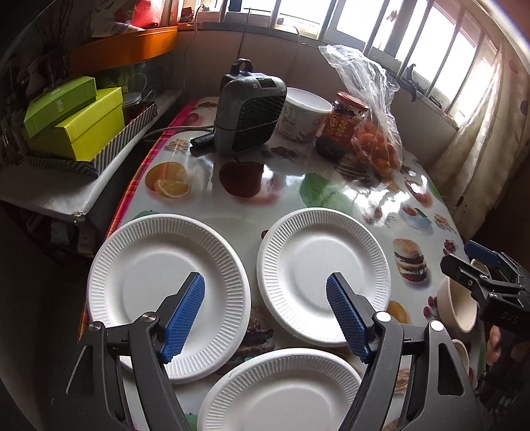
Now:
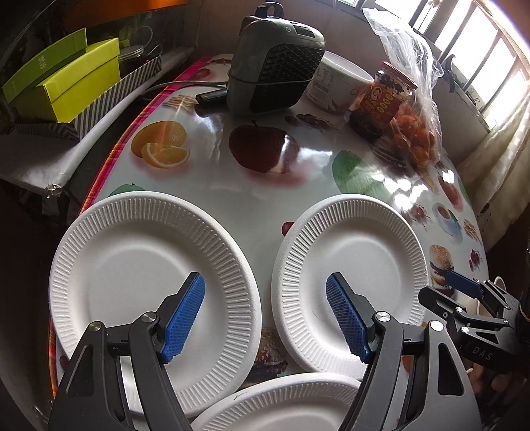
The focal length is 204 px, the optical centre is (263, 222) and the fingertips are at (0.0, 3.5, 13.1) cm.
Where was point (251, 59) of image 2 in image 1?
[230, 113]
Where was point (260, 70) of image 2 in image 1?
[237, 120]
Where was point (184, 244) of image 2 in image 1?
[194, 248]
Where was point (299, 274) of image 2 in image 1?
[276, 265]
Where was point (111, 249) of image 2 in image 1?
[139, 256]
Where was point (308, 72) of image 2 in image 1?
[274, 114]
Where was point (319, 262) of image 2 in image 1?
[291, 255]
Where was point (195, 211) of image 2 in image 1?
[200, 225]
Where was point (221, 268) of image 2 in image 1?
[221, 264]
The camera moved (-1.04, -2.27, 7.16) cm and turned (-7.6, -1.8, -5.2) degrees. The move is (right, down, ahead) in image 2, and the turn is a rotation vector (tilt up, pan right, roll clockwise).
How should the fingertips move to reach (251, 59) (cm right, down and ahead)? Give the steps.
Same point in image 1: (230, 113)
Lens distortion: too large to triangulate
Estimated depth ≈ 15.2 cm
Right of the camera ≈ -1.2 cm
Down from the camera ≈ -15.9 cm
From the fingertips = (right, down, depth) − fingertips = (-1.2, -15.9, 15.2) − (0.0, 3.5, 13.1) = (-1.2, -19.4, 2.1) cm
If I closed now, would that point be between the fingertips? no
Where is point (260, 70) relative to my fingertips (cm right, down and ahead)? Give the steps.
Same point in image 1: (237, 120)
Lens distortion: too large to triangulate
Estimated depth ≈ 16.2 cm
Right of the camera ≈ -0.3 cm
Down from the camera ≈ -15.2 cm
From the fingertips = (right, down, depth) − fingertips = (-0.3, -15.2, 16.2) − (0.0, 3.5, 13.1) = (-0.3, -18.7, 3.1) cm
If I closed now, would that point be between the fingertips? no
